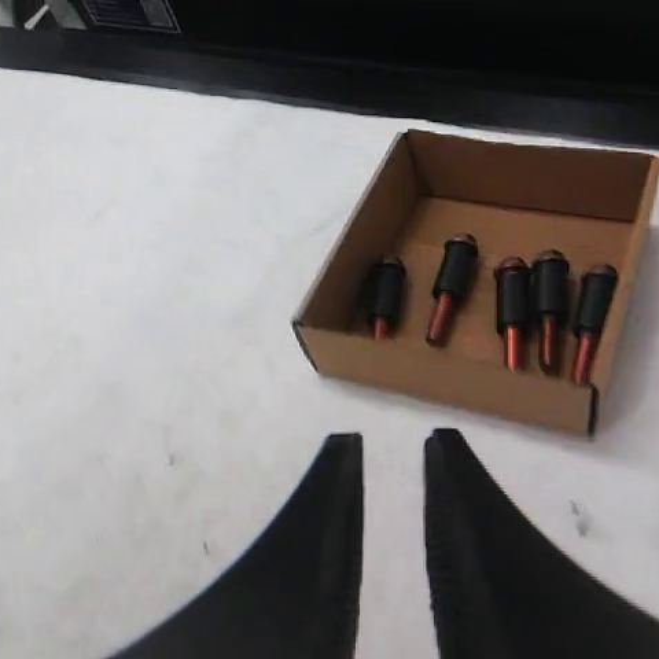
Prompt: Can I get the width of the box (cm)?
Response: 15.3cm

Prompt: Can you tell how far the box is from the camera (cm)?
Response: 32.0cm

